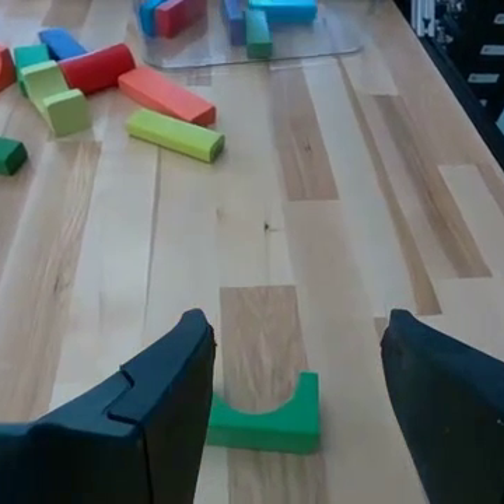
Where should a text box go to avoid covering the light-green bar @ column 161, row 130, left or right?
Answer:
right
Coming at the light-green bar from the same side as the green arch block @ column 283, row 431: is that the right or left in the camera image?
Answer:
right
In a top-to-bottom list of what's in the photo, would the green arch block @ column 283, row 431 be placed after the light-green bar?
Answer:
yes
If depth keying removed only the more distant of the green arch block @ column 283, row 431 and the light-green bar, would the light-green bar stay in the picture?
Answer:
no
To make 'the green arch block @ column 283, row 431 is ___ the camera than the light-green bar' true, which would you put in the blank, farther from or closer to?
Answer:
closer to
